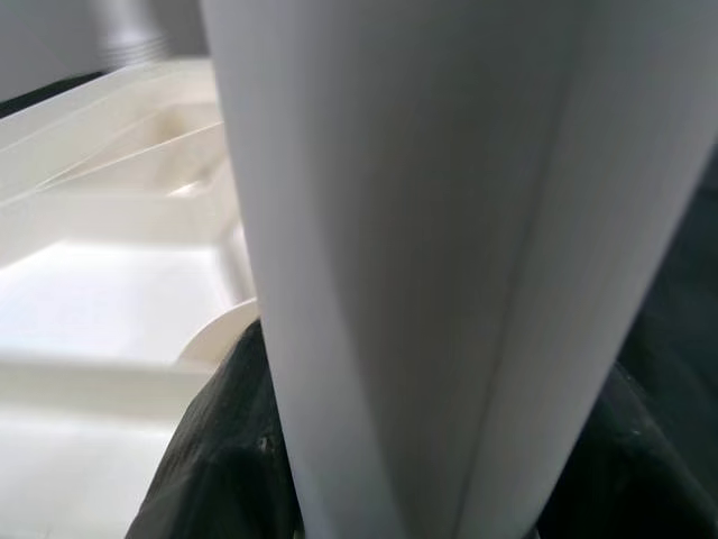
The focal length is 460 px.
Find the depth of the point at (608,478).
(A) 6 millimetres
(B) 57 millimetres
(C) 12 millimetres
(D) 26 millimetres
(B)
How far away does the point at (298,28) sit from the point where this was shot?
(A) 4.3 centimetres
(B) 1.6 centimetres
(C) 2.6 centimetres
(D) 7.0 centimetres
(A)
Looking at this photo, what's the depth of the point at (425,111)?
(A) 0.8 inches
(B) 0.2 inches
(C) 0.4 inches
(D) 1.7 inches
(D)
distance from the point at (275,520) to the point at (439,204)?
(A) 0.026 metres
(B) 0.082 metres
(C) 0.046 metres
(C)
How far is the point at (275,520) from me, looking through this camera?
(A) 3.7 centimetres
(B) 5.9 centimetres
(B)
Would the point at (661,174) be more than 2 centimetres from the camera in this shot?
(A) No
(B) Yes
(B)
